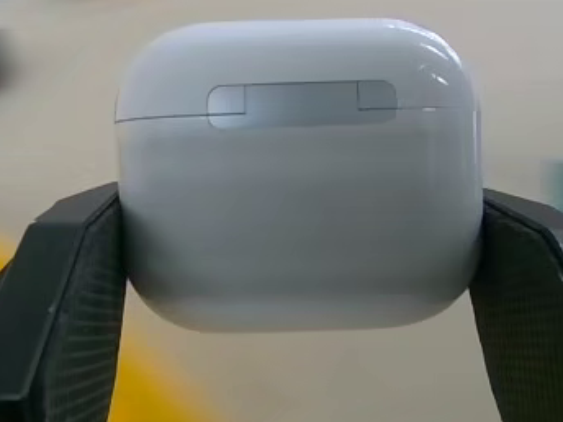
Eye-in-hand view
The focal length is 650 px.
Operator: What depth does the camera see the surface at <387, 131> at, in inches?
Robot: 3.5 inches.
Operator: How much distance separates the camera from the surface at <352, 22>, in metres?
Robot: 0.089 metres.
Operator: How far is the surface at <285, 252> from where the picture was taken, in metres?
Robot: 0.090 metres.
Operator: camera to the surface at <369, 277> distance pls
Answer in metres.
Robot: 0.090 metres.
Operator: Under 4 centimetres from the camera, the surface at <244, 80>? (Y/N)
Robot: N.
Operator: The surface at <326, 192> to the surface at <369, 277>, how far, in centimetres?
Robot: 1.3 centimetres.
